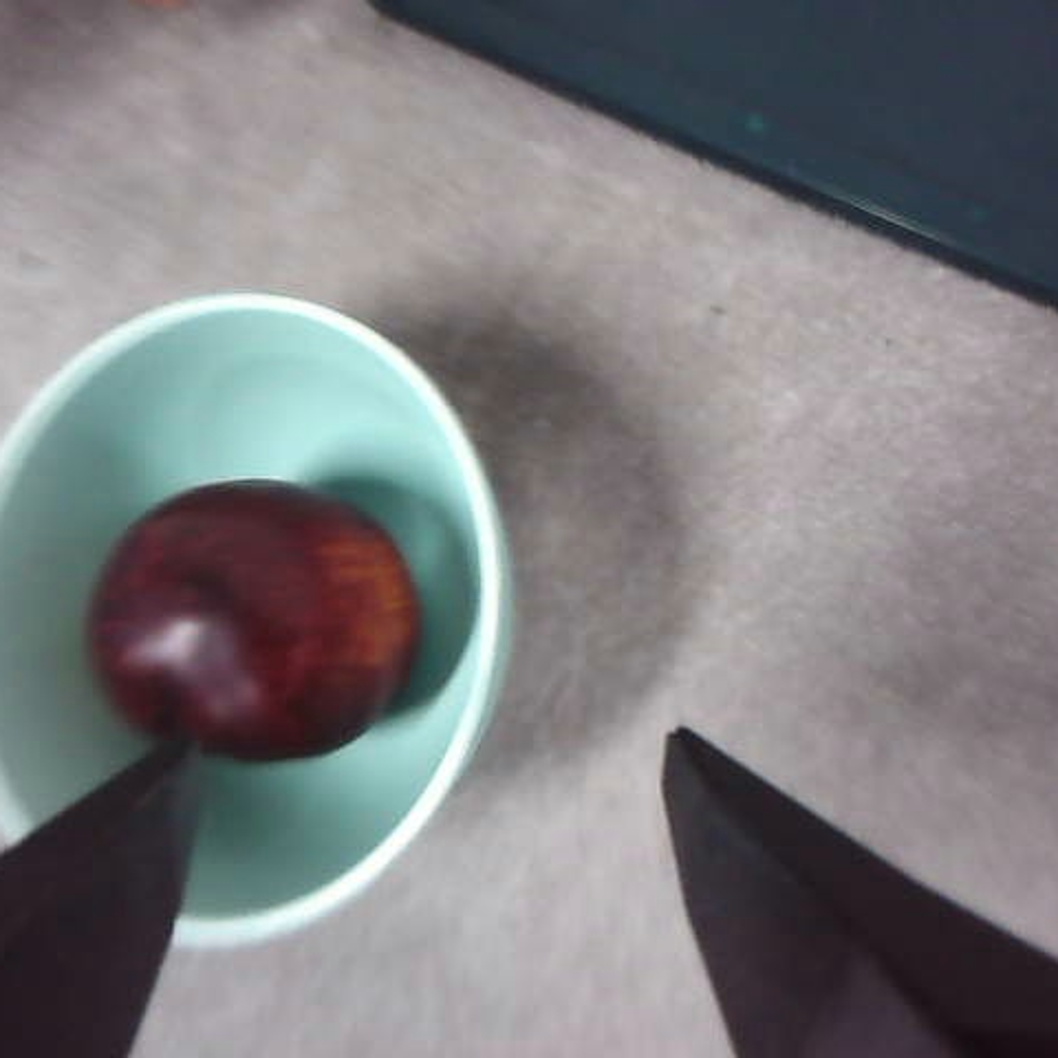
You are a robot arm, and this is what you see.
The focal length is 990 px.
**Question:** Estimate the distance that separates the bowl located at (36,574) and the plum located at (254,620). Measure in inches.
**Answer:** Best guess: 2.2 in.

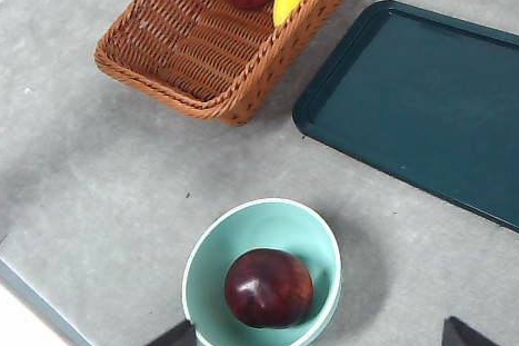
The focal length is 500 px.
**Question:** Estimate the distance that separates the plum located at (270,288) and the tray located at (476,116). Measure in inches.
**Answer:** Best guess: 8.8 in.

